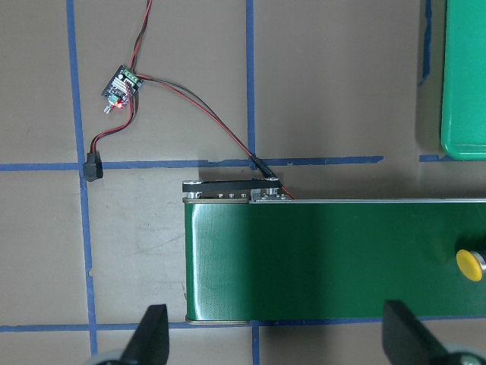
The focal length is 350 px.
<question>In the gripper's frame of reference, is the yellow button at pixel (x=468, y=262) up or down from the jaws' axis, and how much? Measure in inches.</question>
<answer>down by 2.6 in</answer>
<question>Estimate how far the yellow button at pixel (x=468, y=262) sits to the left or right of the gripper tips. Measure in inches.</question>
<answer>right by 10.0 in</answer>
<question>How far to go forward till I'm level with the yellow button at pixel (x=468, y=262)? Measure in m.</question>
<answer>0.259 m</answer>
